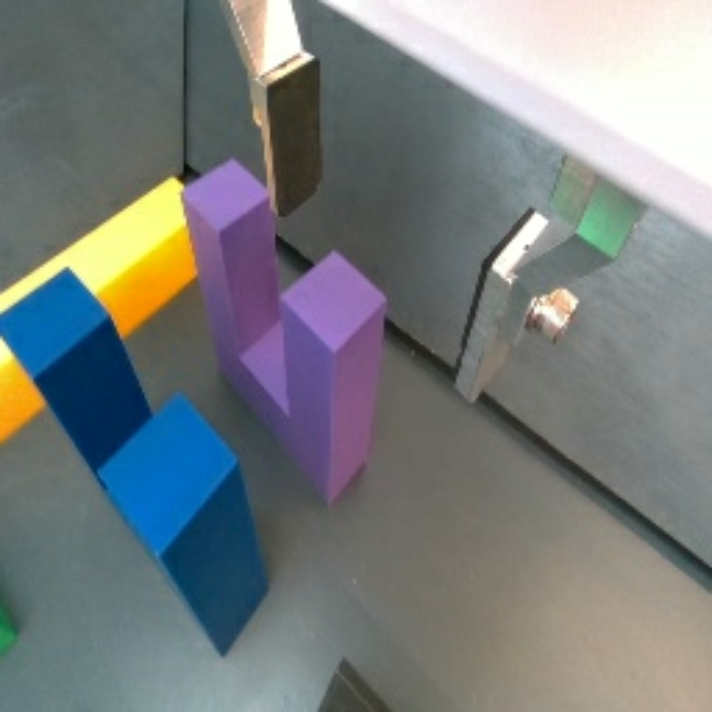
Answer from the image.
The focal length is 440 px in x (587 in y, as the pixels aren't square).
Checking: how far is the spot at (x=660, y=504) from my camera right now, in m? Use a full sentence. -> The distance between the lens and the spot at (x=660, y=504) is 0.229 m.
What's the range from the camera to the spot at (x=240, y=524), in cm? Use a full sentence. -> Seen from the camera, the spot at (x=240, y=524) lies at a depth of 15.5 cm.
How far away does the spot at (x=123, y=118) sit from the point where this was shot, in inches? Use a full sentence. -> The distance between the lens and the spot at (x=123, y=118) is 12.9 in.
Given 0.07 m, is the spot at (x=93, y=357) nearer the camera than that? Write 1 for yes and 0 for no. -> 0
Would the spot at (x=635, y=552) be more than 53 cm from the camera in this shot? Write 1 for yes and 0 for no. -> 0
